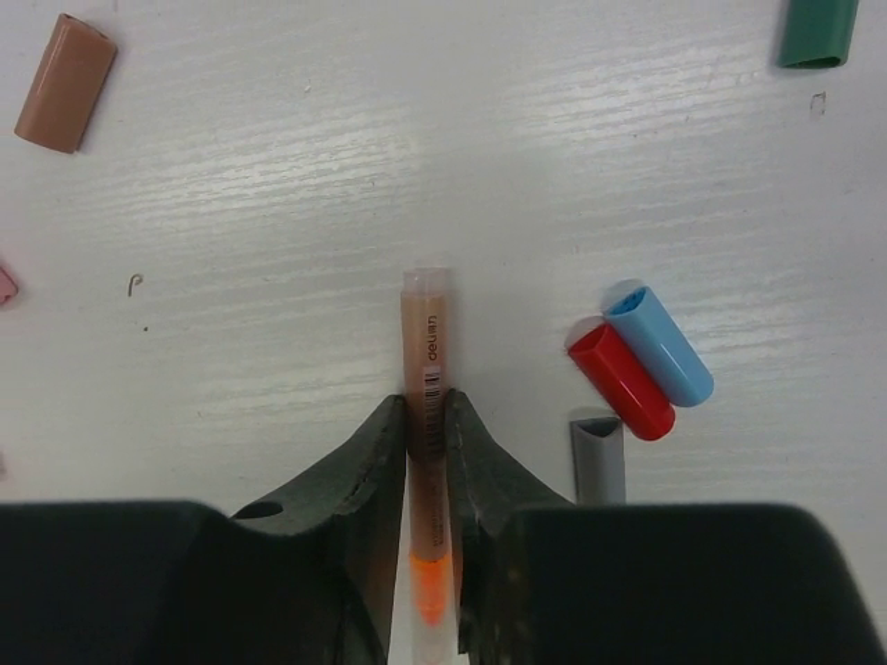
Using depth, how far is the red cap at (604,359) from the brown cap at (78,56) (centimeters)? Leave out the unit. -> 14.5
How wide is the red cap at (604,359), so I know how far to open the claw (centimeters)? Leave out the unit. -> 1.2
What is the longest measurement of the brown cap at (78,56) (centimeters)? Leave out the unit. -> 3.1
